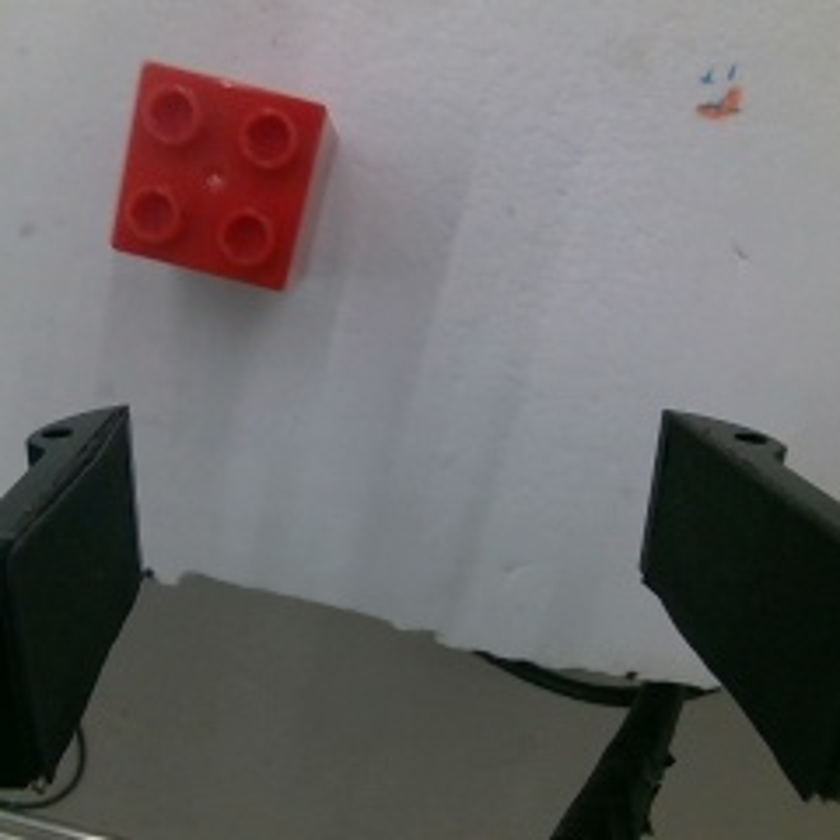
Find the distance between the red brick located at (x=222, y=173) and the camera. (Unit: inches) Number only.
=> 4.9
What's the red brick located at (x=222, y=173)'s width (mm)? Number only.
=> 30
